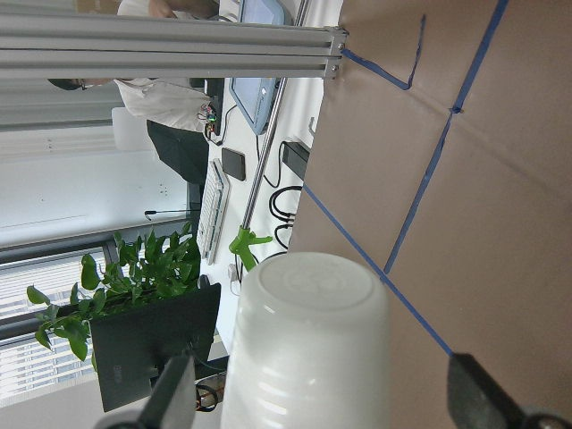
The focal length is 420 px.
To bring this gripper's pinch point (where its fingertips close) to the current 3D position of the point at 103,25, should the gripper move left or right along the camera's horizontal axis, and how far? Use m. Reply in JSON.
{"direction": "left", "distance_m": 0.202}

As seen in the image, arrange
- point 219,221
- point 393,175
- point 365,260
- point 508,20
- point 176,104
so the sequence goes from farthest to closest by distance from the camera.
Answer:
point 176,104, point 219,221, point 365,260, point 393,175, point 508,20

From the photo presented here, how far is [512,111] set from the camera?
1.273ft

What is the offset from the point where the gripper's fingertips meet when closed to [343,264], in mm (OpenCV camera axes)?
(10, -38, 1)

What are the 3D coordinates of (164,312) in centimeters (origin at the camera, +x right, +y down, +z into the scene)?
(-30.0, 23.7, 100.6)

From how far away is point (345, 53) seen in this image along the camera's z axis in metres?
0.572

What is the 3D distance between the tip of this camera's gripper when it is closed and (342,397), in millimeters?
22

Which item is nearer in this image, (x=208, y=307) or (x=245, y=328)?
(x=245, y=328)

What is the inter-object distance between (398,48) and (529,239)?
266 millimetres

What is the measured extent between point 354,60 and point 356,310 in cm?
49.4

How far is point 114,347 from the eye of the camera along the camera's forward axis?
39.59 inches

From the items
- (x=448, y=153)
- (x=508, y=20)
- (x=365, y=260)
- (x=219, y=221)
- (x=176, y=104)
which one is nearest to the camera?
(x=508, y=20)

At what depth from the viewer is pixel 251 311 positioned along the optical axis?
148 mm

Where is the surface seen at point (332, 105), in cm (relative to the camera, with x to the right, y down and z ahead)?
(6.7, -16.7, 63.2)

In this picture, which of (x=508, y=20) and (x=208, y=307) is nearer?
(x=508, y=20)

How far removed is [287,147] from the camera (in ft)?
2.860

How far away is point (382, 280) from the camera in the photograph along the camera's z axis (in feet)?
1.956

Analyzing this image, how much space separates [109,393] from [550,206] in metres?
1.169

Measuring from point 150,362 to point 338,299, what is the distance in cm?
110.8

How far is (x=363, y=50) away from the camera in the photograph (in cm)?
55.2

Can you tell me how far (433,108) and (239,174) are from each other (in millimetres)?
764

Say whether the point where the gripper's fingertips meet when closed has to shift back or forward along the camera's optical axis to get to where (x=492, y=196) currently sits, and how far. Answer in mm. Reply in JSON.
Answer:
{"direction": "forward", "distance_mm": 260}

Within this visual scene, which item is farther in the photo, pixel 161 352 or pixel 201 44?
pixel 161 352

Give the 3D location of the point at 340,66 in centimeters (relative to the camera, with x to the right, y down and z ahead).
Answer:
(7.5, -21.0, 59.1)

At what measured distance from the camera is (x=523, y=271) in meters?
0.404

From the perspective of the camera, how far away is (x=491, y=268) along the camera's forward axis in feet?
1.427

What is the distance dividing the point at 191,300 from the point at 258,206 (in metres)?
0.289
